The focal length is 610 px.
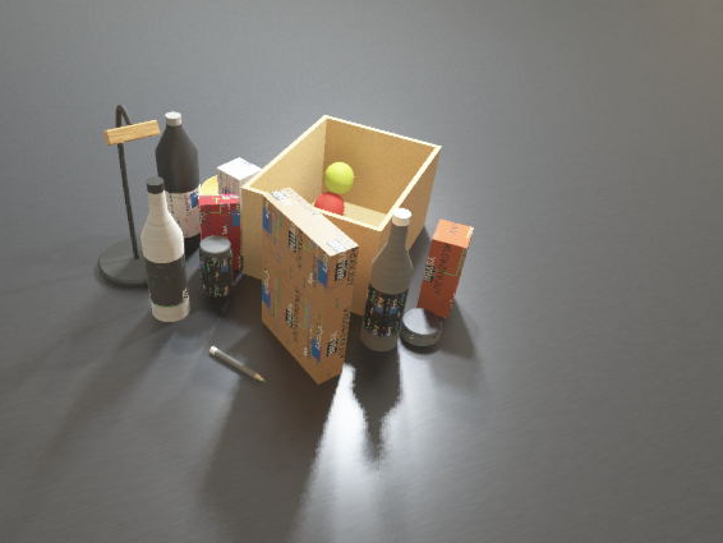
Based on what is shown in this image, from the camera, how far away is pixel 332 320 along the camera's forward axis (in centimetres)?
104.0

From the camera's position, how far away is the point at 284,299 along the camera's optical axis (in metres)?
1.12

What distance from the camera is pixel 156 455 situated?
968 millimetres

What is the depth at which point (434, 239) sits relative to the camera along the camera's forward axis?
3.965 ft

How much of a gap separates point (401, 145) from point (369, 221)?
210 millimetres

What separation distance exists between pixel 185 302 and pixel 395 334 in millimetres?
424

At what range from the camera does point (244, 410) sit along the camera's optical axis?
3.475ft

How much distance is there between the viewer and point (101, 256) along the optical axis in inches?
52.00

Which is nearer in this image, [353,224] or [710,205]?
[353,224]

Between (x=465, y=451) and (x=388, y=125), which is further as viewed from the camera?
(x=388, y=125)

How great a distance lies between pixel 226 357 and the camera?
3.734 ft

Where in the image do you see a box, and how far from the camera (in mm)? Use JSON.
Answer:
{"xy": [221, 221], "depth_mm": 1275}

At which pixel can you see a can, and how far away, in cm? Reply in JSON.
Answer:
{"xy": [420, 327], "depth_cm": 122.9}

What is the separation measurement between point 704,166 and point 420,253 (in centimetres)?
113.1

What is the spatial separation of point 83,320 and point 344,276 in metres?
0.57

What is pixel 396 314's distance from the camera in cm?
115.9

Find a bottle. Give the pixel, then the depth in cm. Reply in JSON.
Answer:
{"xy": [388, 288], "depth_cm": 111.2}

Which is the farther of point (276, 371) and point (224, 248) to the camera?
point (224, 248)

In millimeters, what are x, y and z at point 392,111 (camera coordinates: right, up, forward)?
(104, 542, 2118)

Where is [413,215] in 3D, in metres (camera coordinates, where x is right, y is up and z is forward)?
(0.116, 0.127, 1.400)
